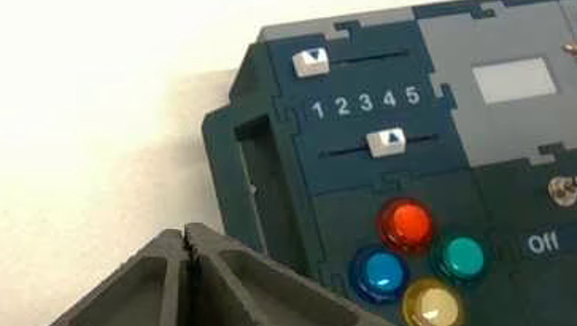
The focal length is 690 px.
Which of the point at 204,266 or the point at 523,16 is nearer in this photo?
the point at 204,266

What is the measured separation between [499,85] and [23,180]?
309 millimetres

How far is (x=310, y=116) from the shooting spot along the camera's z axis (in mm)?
413

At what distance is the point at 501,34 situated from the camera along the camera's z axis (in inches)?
18.45

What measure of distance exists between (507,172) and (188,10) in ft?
0.803

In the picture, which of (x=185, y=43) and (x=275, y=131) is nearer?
(x=275, y=131)

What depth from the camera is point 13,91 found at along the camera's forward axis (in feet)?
1.501

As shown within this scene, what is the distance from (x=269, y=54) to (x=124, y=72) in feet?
0.403

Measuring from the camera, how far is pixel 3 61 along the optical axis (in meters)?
0.462

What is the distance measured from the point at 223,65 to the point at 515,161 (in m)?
0.201

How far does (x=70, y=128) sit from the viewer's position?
461 mm

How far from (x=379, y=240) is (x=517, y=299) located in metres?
0.081

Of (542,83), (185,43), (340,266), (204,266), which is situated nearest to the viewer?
(204,266)

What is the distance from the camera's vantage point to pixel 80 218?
444 mm

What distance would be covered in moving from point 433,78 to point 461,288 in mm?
126

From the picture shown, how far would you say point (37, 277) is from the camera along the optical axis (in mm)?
425

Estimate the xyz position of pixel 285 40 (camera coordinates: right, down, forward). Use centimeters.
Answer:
(-0.4, -7.5, 42.6)

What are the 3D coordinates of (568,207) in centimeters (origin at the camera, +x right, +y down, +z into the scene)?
(15.6, 2.5, 43.9)

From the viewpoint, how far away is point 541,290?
0.418m

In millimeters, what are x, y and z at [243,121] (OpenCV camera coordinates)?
(-27, -24, 403)

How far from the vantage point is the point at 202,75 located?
1.636ft

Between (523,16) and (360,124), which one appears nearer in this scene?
(360,124)

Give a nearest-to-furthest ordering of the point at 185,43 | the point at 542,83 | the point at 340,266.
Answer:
1. the point at 340,266
2. the point at 542,83
3. the point at 185,43
